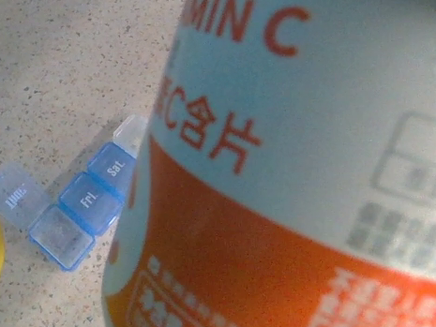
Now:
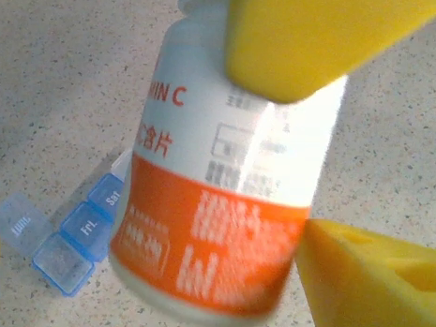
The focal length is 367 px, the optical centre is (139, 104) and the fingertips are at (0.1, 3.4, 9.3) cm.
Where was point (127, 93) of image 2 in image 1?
[130, 55]
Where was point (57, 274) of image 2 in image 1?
[56, 248]
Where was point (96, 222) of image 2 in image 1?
[96, 194]
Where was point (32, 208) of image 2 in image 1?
[27, 178]
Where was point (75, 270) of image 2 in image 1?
[75, 243]
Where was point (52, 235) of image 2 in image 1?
[49, 207]
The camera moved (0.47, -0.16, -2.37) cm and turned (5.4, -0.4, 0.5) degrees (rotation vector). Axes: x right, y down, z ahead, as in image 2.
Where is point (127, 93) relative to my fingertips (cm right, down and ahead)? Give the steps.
In image 1: (130, 55)
Lens distortion: small
With the camera's turn undone = (130, 55) rotated by (-5.4, 0.4, -0.5) degrees = (132, 90)
Shift in x = 132 - 127 = 5 px, too small to triangulate
Depth ≈ 35.6 cm
Right of the camera = (x - centre x) · depth / focal length = (127 - 139) · 35.6 / 367 = -1.2 cm
Down from the camera = (y - centre y) · depth / focal length = (93 - 104) · 35.6 / 367 = -1.1 cm
Offset = (right, down, depth) - fingertips = (-1.2, -1.1, 35.6) - (0.1, 3.4, 9.3) = (-1.3, -4.5, 26.3) cm
Between the fingers? no
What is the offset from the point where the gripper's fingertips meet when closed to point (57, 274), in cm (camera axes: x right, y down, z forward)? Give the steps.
In image 1: (56, 248)
Lens distortion: small
With the camera's turn undone = (56, 248) rotated by (-5.4, 0.4, -0.5) degrees = (57, 290)
Shift in y = 290 - 274 = 16 px
Pixels from centre = 290 - 104 = 186 px
Depth = (focal length · move down - pixels from centre · move ahead) / shift = (367 · (-0.16) - 186 · (-2.37)) / 16 = (-58.72 - (-440.82)) / 16 = 382.1 / 16 = 23.9 cm
Right of the camera = (x - centre x) · depth / focal length = (57 - 139) · 23.9 / 367 = -5.3 cm
Down from the camera = (y - centre y) · depth / focal length = (274 - 104) · 23.9 / 367 = 11.1 cm
Offset = (right, down, depth) - fingertips = (-5.3, 11.1, 23.9) - (0.1, 3.4, 9.3) = (-5.4, 7.7, 14.6) cm
Between the fingers? no
